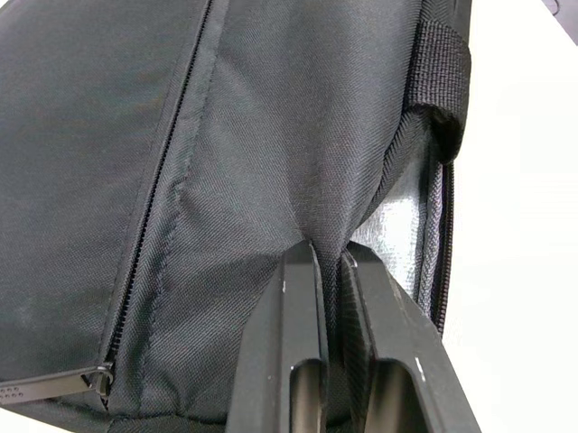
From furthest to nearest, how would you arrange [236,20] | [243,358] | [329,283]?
[236,20]
[329,283]
[243,358]

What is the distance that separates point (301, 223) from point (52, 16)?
0.613ft

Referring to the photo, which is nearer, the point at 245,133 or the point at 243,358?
the point at 243,358

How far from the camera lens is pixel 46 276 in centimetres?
11.8

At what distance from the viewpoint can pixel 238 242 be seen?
0.343ft

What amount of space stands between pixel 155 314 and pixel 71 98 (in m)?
0.115

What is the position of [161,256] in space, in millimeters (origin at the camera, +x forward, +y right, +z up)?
(107, -39, -12)

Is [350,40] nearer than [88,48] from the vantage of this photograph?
Yes

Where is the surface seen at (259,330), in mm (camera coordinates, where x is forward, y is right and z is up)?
(66, -6, -22)

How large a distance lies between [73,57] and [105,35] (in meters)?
0.019

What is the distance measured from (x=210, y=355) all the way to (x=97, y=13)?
0.179 m

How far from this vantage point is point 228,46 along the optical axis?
133mm

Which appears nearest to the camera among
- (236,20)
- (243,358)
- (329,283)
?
(243,358)

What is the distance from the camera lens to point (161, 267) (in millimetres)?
107

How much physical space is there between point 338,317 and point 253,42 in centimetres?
10.2

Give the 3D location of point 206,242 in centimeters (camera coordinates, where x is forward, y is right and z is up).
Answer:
(10.7, -2.5, -0.8)

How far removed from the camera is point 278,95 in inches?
4.59

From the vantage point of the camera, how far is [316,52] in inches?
4.47

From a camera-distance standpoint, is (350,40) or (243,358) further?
(350,40)

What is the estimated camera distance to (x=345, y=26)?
11.1 centimetres

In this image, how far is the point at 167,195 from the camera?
0.113m

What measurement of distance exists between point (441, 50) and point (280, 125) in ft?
0.177

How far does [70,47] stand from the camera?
0.563ft
